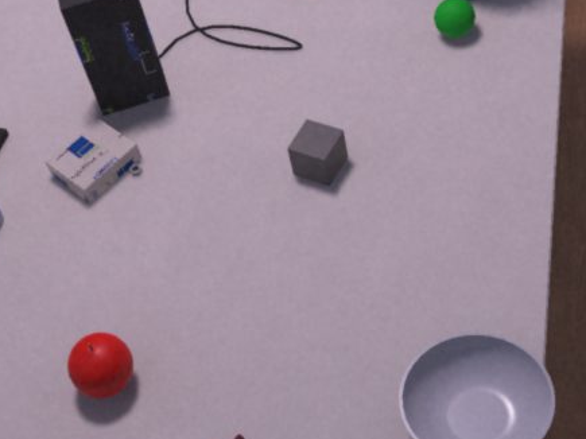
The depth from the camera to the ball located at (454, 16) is 1.40m.
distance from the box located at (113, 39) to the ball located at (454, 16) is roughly 0.39m
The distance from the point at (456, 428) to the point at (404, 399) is 0.06m.
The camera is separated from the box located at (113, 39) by 1.36m.
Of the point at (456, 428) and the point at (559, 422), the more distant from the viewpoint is the point at (559, 422).
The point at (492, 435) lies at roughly 1.12m from the camera.
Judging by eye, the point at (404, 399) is 1.12m from the camera.
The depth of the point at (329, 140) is 1.31m.
